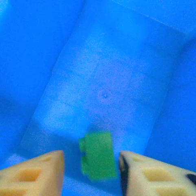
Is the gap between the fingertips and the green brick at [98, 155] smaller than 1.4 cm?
No
